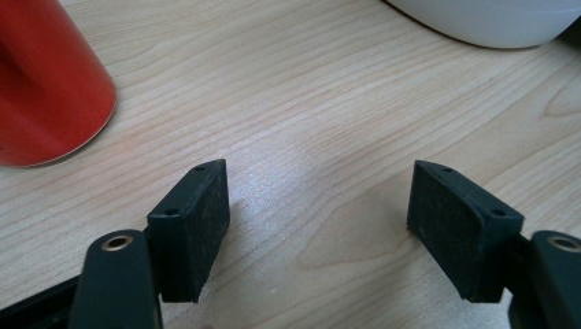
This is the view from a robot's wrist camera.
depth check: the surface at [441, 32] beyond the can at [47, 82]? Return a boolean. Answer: True
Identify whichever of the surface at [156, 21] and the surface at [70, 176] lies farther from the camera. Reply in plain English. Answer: The surface at [156, 21], it's more distant.
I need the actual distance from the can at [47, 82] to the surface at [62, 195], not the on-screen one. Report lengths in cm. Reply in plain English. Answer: It comes to 4.0cm.
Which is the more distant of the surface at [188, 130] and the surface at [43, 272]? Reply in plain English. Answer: The surface at [188, 130] is farther.
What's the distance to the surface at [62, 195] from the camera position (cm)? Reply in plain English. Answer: Somewhere near 10.8cm.
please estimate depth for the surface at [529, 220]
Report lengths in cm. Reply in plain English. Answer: I'd say 10.6cm.
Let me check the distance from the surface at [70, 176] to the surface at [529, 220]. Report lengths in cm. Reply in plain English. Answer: Best guess: 17.1cm.
